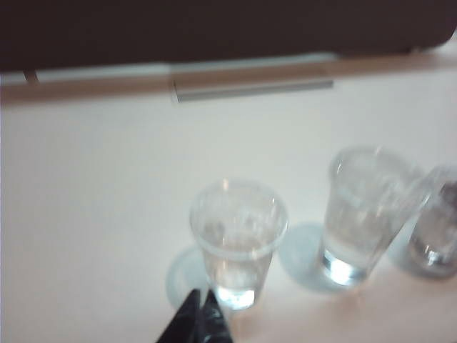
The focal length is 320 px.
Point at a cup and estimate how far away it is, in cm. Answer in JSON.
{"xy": [238, 216], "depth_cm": 31.5}
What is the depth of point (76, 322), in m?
0.359
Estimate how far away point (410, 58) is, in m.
0.923
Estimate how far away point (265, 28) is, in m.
0.785
